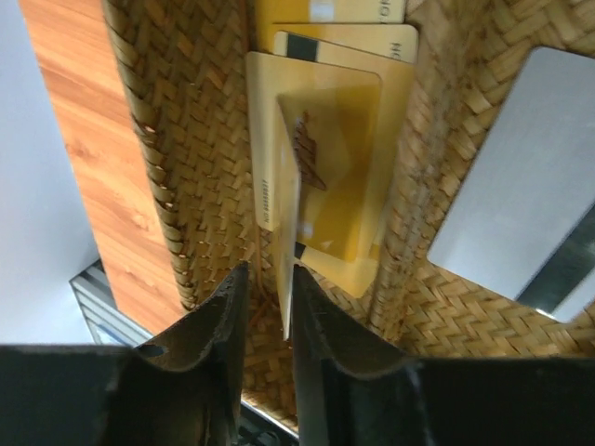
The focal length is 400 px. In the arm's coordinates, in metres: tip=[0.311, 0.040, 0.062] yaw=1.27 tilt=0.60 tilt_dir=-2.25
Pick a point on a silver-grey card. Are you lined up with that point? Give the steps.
Silver-grey card: at (551, 204)
Spot straight below the gripper: (323, 215)
Offset right in the picture ≈ 0.077 m
Offset up in the picture ≈ 0.034 m
Picture right, in the arm's axes = (cos(yaw), sin(yaw)) = (cos(1.27), sin(1.27)) = (0.296, 0.955)
Picture up, in the arm's axes = (-sin(yaw), cos(yaw)) = (-0.955, 0.296)
Move = offset right * picture right + offset up * picture up = 0.077 * (0.296, 0.955) + 0.034 * (-0.955, 0.296) = (-0.010, 0.084) m
New position = tip + move = (0.311, 0.040) + (-0.010, 0.084) = (0.301, 0.124) m
Length of the move = sqrt((-0.010)^2 + 0.084^2) = 0.085 m
Lined up (within 0.02 m)? 0.085 >= 0.02, so no
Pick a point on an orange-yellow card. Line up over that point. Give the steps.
Orange-yellow card: at (319, 177)
Spot straight below the gripper: (323, 215)
Offset right in the picture ≈ -0.003 m
Offset up in the picture ≈ 0.019 m
Picture right, in the arm's axes = (cos(yaw), sin(yaw)) = (cos(1.27), sin(1.27)) = (0.296, 0.955)
Picture up, in the arm's axes = (-sin(yaw), cos(yaw)) = (-0.955, 0.296)
Move = offset right * picture right + offset up * picture up = -0.003 * (0.296, 0.955) + 0.019 * (-0.955, 0.296) = (-0.019, 0.003) m
New position = tip + move = (0.311, 0.040) + (-0.019, 0.003) = (0.292, 0.043) m
Length of the move = sqrt((-0.019)^2 + 0.003^2) = 0.019 m
Lined up to begin with (within 0.02 m)? 0.019 < 0.02, so yes
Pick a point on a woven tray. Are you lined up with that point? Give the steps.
Woven tray: at (179, 139)
Spot straight below the gripper: (323, 215)
Offset right in the picture ≈ -0.039 m
Offset up in the picture ≈ 0.042 m
Picture right, in the arm's axes = (cos(yaw), sin(yaw)) = (cos(1.27), sin(1.27)) = (0.296, 0.955)
Picture up, in the arm's axes = (-sin(yaw), cos(yaw)) = (-0.955, 0.296)
Move = offset right * picture right + offset up * picture up = -0.039 * (0.296, 0.955) + 0.042 * (-0.955, 0.296) = (-0.052, -0.025) m
New position = tip + move = (0.311, 0.040) + (-0.052, -0.025) = (0.259, 0.015) m
Length of the move = sqrt((-0.052)^2 + (-0.025)^2) = 0.058 m
Lined up (within 0.02 m)? 0.058 >= 0.02, so no
